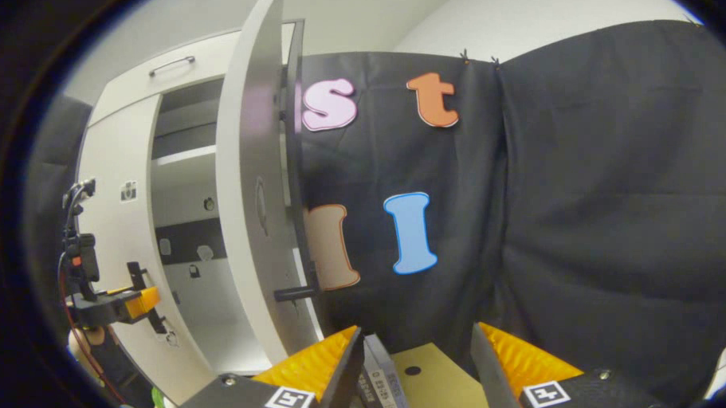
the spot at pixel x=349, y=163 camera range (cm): 106
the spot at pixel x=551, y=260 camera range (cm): 87
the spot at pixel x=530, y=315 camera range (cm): 97
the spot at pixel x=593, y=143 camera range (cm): 65
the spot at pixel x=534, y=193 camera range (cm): 98
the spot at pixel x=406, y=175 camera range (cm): 109
